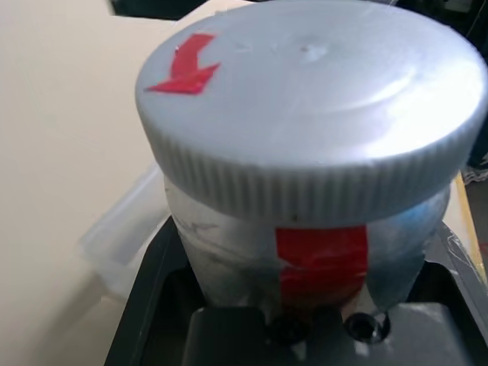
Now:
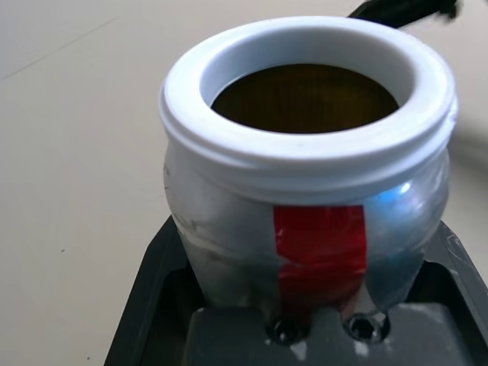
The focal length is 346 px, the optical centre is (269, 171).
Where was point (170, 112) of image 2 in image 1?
moved
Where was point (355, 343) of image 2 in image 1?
on the gripper
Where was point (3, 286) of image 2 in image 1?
out of view
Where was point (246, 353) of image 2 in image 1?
on the gripper
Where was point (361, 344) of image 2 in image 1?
on the gripper
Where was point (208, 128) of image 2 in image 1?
moved
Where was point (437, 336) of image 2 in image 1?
on the gripper
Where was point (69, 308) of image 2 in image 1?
out of view
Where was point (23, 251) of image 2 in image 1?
out of view
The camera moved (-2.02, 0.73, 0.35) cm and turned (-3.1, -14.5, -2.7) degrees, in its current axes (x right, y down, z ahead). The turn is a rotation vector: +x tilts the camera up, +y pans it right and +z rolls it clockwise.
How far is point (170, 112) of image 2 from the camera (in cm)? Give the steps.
Match in image 1: it moved, so can't triangulate
Estimated depth ≈ 6.3 cm
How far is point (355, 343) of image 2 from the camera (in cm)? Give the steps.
Match in image 1: it moves with the camera, so can't triangulate
Estimated depth ≈ 5.7 cm
